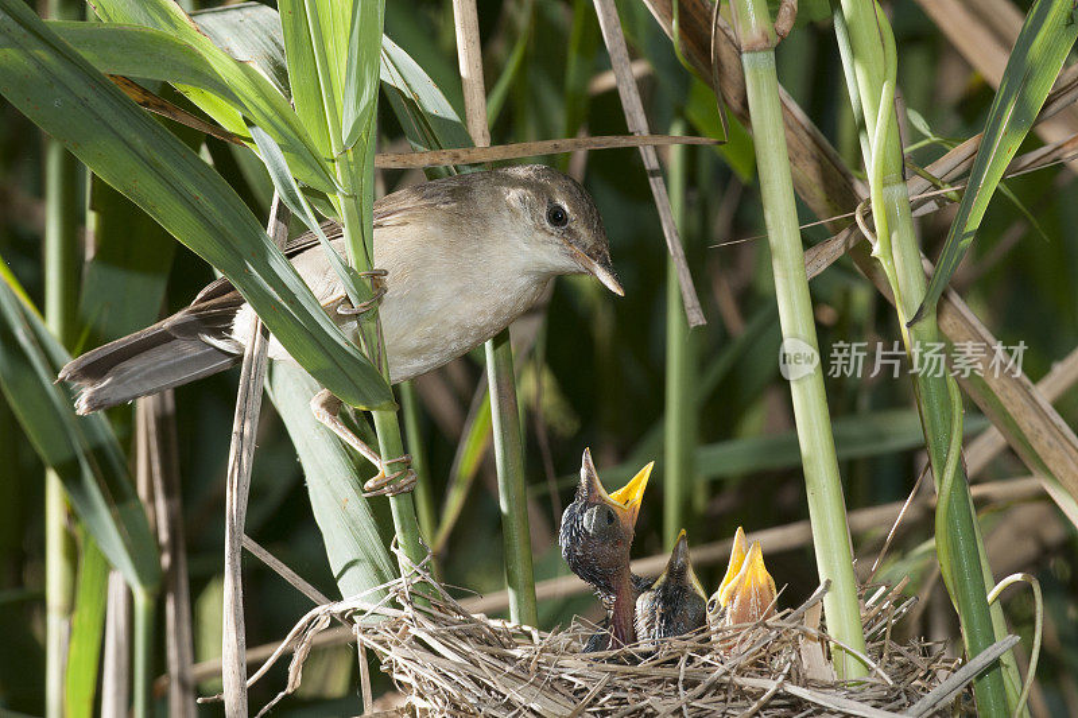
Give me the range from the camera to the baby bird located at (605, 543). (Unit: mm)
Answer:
~316 mm
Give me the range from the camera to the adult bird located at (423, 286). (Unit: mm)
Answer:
~320 mm
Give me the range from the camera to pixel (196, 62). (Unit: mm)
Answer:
~244 mm
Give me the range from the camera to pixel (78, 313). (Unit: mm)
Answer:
~335 mm
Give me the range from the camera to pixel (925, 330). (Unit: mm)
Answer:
~256 mm
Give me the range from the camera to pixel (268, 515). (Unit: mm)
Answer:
~452 mm
